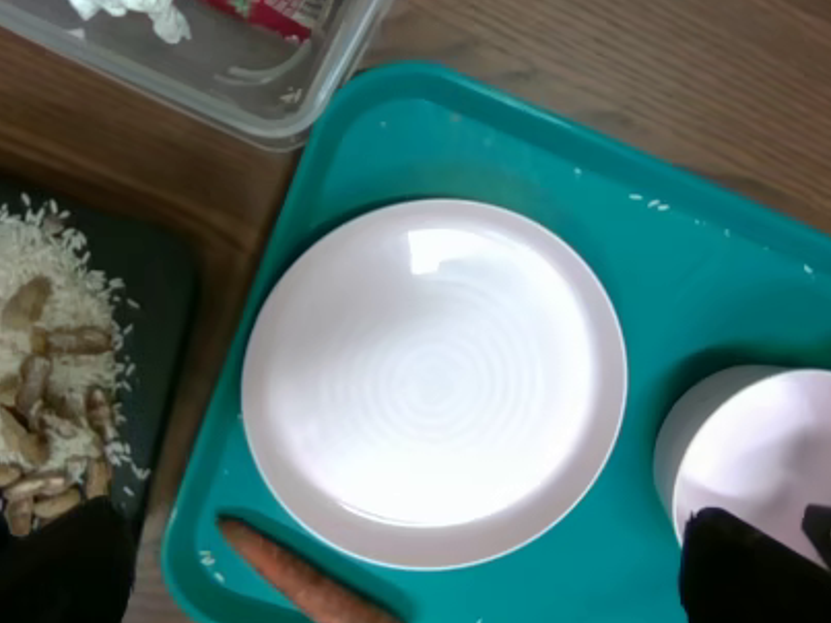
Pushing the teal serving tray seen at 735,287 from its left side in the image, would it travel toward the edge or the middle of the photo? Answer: the edge
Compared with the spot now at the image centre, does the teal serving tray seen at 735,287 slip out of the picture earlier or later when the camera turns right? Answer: later
